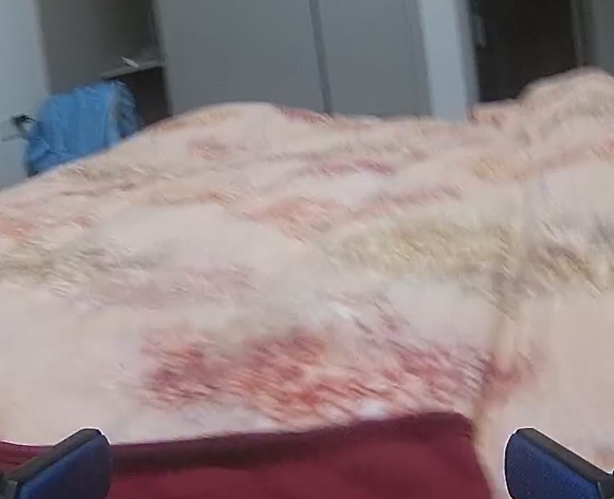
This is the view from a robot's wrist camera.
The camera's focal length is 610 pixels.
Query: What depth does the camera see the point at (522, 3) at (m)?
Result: 3.93
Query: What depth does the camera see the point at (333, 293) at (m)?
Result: 0.46
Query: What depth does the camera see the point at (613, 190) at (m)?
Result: 0.57
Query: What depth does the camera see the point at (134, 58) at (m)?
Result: 3.35
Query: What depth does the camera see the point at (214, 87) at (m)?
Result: 3.00
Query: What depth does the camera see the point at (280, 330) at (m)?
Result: 0.41
